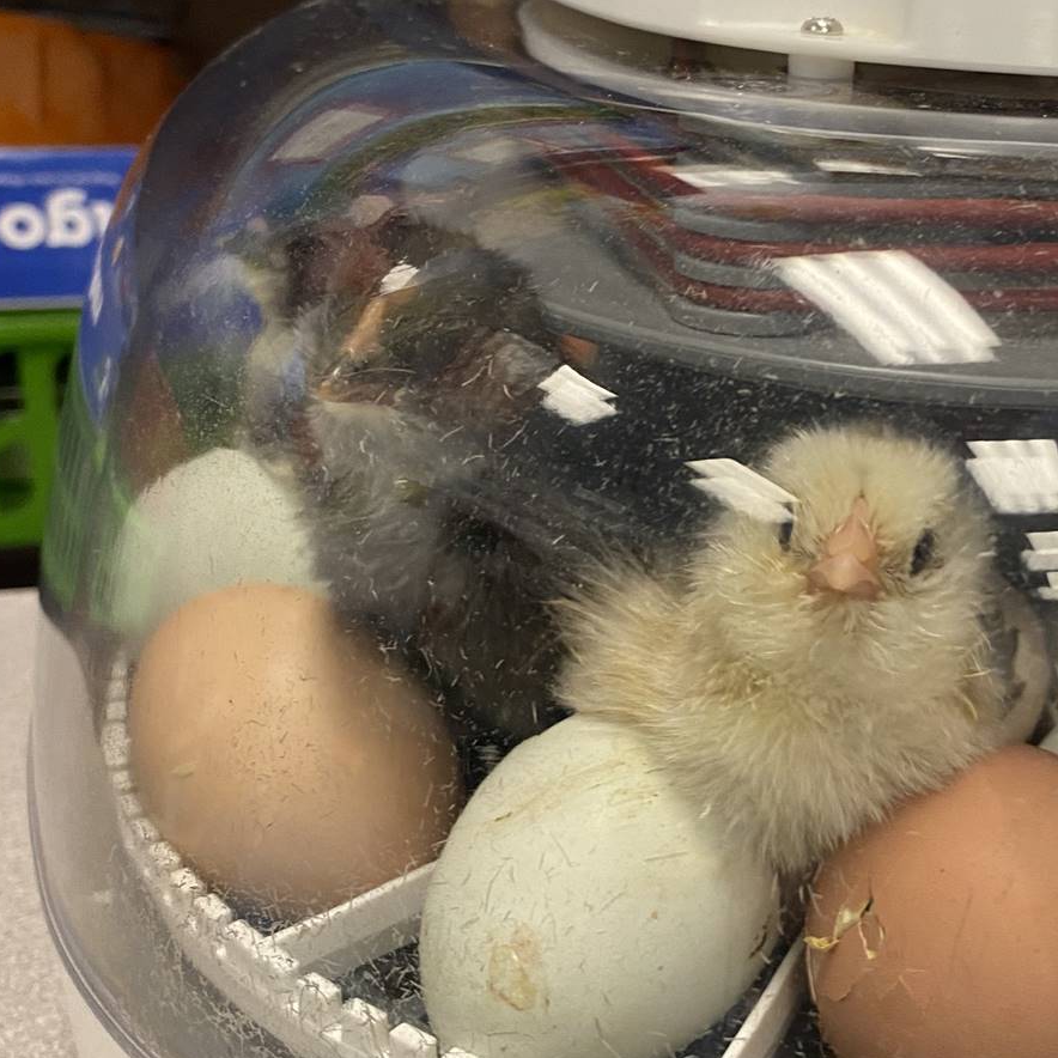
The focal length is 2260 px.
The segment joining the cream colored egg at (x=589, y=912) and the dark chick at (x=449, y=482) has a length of 0.065 m.
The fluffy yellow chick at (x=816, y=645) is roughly 0.050 m across.
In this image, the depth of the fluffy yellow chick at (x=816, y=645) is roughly 0.284 m.
